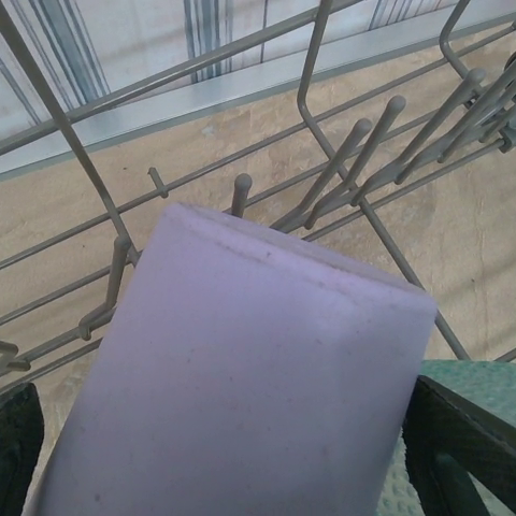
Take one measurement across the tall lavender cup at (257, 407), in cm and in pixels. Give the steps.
True size: about 5.9 cm
Edges: (98, 354), (392, 452)
Size in pixels = sqrt((392 - 98)^2 + (452 - 354)^2) = 310 px
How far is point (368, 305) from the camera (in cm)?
7.3
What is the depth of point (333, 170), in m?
0.235
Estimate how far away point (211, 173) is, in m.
0.252
